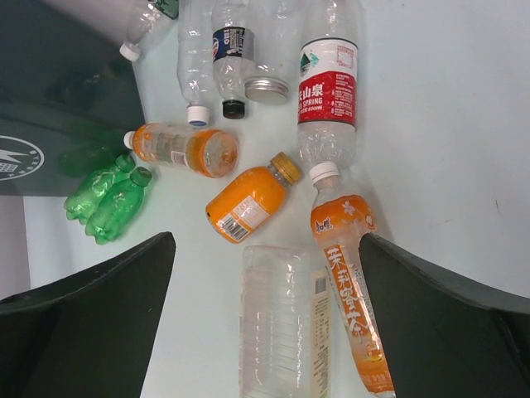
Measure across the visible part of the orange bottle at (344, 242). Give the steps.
Actual size ≈ 19.8 cm
Endpoints: (336, 166), (360, 376)
Size in the image = √((360 - 336)² + (376 - 166)²) = 211 px
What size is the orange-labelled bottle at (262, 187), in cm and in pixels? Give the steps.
Actual size ≈ 11.6 cm
Endpoints: (217, 231), (291, 161)
Size in the image = √((291 - 217)² + (231 - 161)²) = 102 px
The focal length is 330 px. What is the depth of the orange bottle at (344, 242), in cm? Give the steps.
Depth = focal length · actual size / size in the image = 330 · 19.8 / 211 = 31.0 cm
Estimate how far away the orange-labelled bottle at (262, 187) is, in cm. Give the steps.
Depth = focal length · actual size / size in the image = 330 · 11.6 / 102 = 37.5 cm
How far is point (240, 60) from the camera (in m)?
0.411
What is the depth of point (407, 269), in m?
0.097
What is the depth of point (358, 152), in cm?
36.0
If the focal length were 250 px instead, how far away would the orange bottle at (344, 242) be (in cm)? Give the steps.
Depth = focal length · actual size / size in the image = 250 · 19.8 / 211 = 23.5 cm
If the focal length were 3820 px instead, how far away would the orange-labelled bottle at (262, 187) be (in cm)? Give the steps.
Depth = focal length · actual size / size in the image = 3820 · 11.6 / 102 = 434.4 cm
